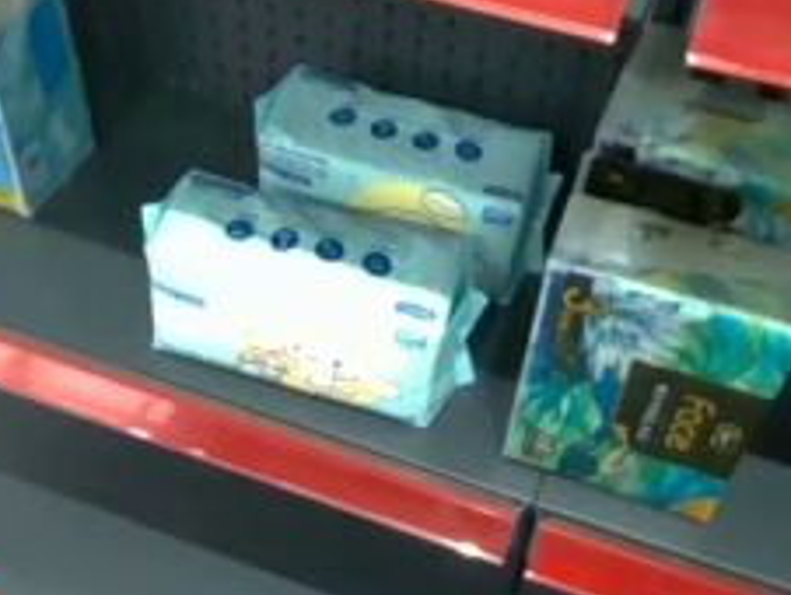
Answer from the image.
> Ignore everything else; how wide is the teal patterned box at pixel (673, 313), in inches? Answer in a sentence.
The width of the teal patterned box at pixel (673, 313) is 5.0 in.
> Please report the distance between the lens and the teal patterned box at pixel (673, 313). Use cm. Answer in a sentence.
Along the camera's viewing axis, the teal patterned box at pixel (673, 313) is 57.6 cm out.
